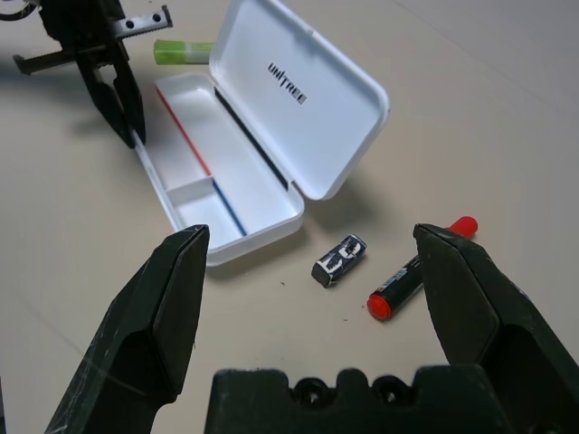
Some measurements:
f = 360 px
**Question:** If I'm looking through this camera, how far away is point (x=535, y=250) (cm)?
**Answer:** 26.1

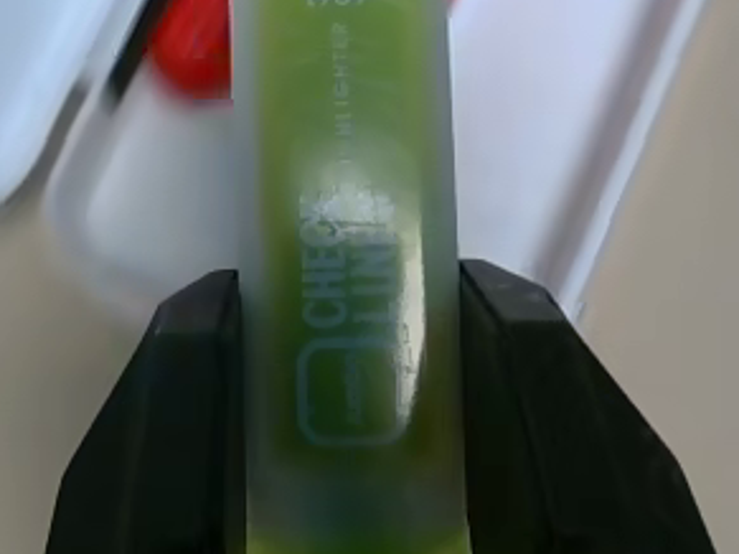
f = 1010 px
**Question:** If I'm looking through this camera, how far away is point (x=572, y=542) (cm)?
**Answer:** 8.0

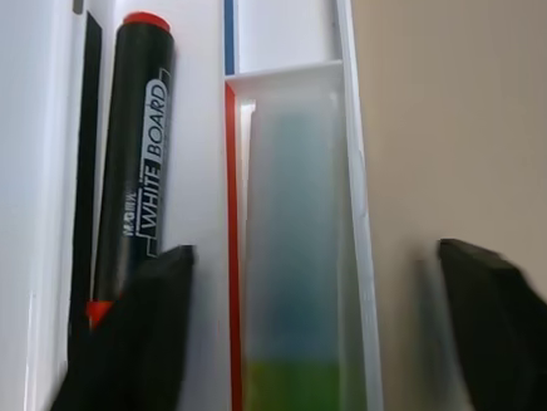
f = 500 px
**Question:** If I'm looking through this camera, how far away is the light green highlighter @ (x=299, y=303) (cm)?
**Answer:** 13.4

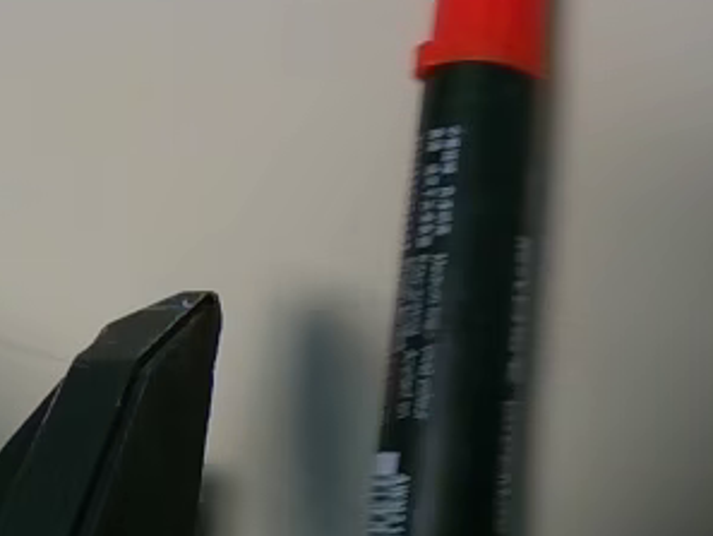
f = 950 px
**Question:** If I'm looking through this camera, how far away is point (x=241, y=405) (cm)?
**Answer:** 13.5

